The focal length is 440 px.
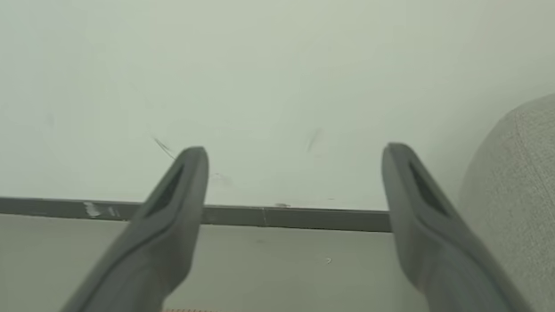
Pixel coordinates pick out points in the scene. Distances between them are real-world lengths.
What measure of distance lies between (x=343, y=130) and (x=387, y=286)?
249 mm

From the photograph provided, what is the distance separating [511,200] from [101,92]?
60.4 cm

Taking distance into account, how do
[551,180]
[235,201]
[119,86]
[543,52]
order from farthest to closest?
[235,201]
[119,86]
[543,52]
[551,180]

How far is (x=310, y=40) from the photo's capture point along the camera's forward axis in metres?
0.582

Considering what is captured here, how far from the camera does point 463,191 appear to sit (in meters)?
0.491

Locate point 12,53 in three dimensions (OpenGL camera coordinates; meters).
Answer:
(-0.428, 0.167, -0.693)

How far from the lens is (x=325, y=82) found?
61.5cm

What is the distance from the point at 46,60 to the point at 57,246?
14.52 inches

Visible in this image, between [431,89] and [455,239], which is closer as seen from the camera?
[455,239]

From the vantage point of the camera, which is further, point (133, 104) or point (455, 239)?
point (133, 104)

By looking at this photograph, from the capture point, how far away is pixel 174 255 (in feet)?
0.284

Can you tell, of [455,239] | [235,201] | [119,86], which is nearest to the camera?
[455,239]

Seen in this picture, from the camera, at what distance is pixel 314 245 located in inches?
30.29

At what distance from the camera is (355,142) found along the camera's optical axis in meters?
0.666

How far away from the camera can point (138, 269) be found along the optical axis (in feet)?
0.249

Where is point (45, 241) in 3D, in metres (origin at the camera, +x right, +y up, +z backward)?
(-0.455, -0.167, -0.857)

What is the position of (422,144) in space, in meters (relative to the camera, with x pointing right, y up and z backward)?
(0.214, 0.017, -0.644)

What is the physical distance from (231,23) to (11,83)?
1.379ft

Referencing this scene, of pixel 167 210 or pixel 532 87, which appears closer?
pixel 167 210

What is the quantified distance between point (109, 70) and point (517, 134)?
0.567m

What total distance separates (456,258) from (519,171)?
1.140 ft

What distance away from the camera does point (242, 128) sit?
0.694 metres

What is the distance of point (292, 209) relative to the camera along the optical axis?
77.7cm
